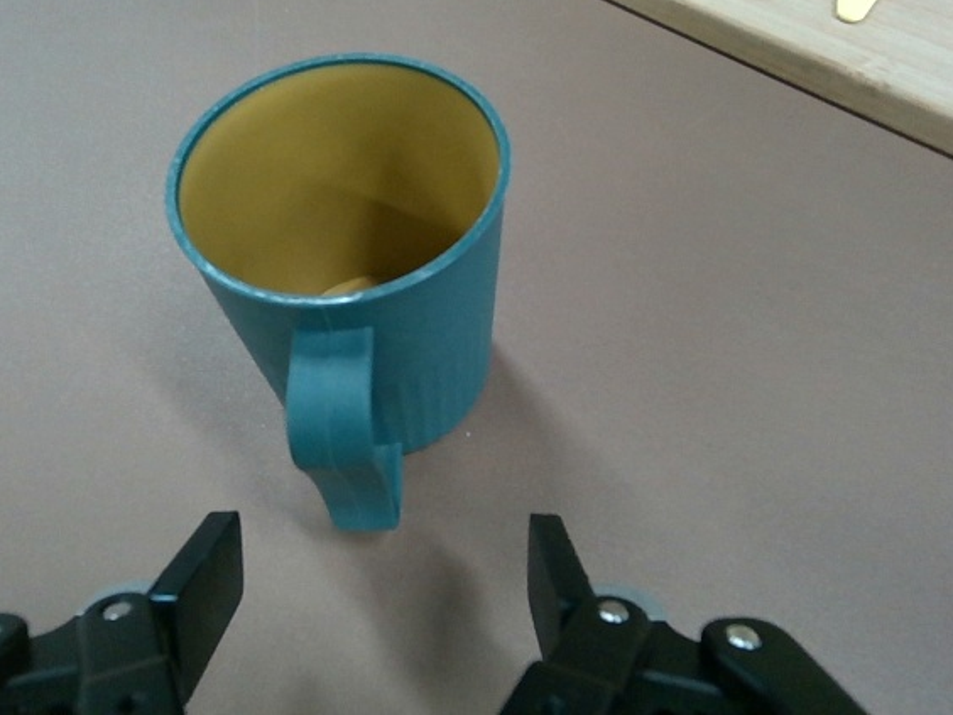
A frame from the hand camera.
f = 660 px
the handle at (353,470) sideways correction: left 0.5 cm
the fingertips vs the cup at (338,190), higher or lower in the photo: lower
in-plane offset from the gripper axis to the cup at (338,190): left 1.8 cm, up 9.9 cm
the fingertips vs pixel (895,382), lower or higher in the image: lower
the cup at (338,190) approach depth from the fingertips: 5.9 cm
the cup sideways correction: left 1.8 cm
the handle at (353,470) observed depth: 14.4 cm
